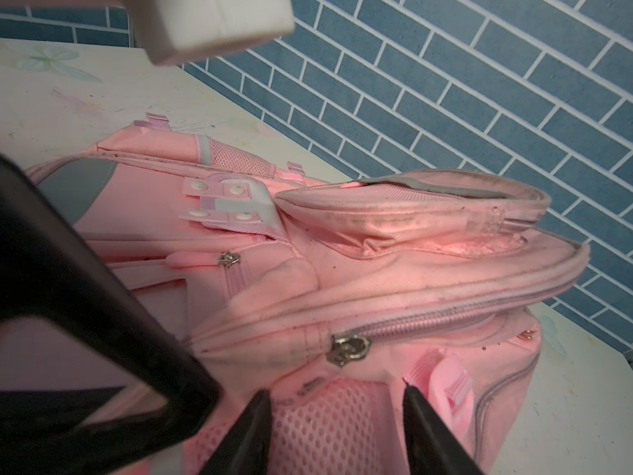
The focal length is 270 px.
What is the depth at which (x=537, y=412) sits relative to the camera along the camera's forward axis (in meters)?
0.292

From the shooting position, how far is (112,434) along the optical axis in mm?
67

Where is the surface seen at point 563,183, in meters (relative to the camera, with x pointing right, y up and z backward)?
(0.415, 0.086, -0.426)

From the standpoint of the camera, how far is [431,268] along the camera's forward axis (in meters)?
0.121

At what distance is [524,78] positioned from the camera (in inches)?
15.58

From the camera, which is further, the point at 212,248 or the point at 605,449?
the point at 605,449

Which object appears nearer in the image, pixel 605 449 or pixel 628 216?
pixel 605 449

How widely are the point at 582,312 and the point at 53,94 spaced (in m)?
0.939

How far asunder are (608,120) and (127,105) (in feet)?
2.352

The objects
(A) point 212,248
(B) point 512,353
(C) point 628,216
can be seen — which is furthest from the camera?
(C) point 628,216

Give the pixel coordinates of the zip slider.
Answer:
[347, 347]

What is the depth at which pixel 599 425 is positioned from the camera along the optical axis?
0.313 m

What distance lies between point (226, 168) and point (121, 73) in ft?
1.239

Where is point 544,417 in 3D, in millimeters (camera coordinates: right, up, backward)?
(272, -199, -291)

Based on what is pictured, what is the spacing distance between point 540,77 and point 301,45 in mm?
399

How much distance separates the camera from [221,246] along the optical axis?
186mm

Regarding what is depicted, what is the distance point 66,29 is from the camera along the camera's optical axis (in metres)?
0.540

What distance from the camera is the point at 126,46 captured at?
2.071 feet
